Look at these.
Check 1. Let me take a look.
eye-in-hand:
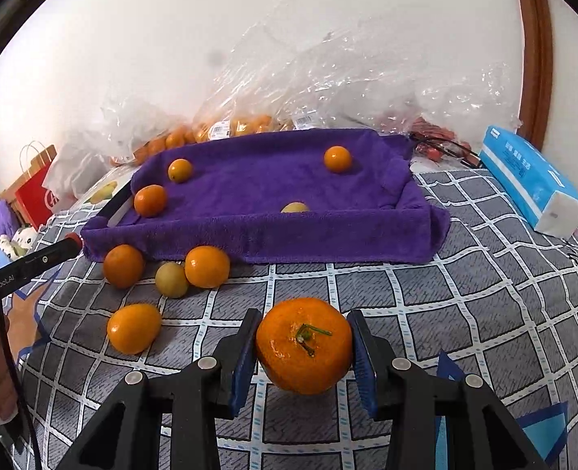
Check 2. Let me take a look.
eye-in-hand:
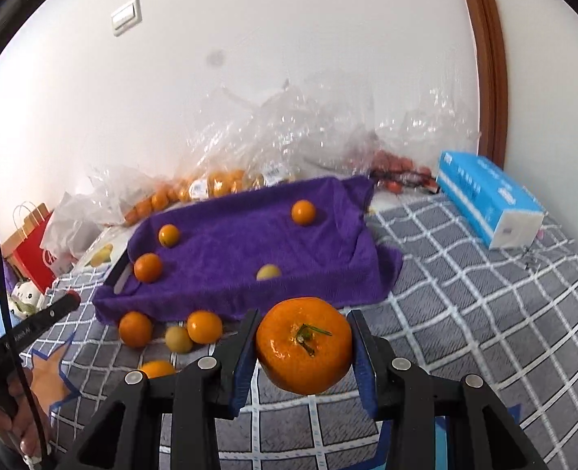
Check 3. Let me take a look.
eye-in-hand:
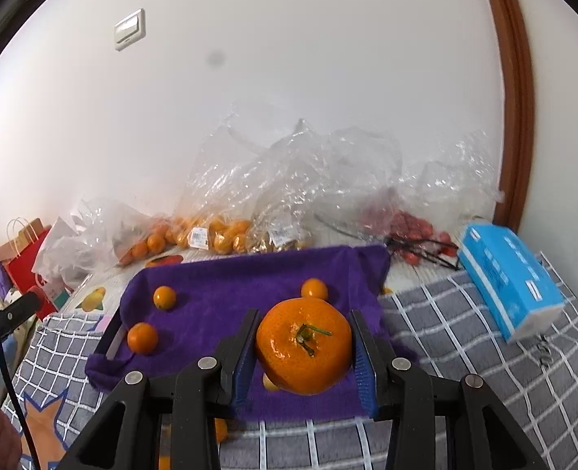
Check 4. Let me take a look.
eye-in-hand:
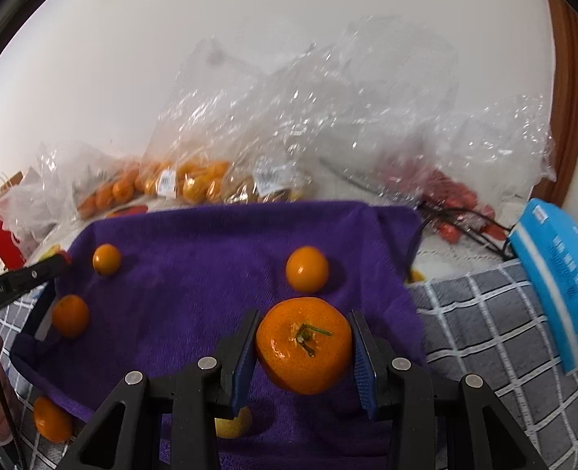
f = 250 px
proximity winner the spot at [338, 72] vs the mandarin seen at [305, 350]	mandarin seen at [305, 350]
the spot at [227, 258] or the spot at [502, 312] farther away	spot at [227, 258]
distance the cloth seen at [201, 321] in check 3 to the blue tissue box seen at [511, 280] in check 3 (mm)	370
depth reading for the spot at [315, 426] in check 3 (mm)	168
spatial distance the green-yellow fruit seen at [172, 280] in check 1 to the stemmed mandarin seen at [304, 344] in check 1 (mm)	119
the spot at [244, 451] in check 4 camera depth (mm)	97
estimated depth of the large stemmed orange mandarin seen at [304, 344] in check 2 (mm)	87
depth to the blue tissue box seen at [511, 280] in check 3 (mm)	183
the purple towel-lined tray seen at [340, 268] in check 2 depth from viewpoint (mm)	206
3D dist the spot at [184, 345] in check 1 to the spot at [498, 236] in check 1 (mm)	269
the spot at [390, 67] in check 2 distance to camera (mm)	405
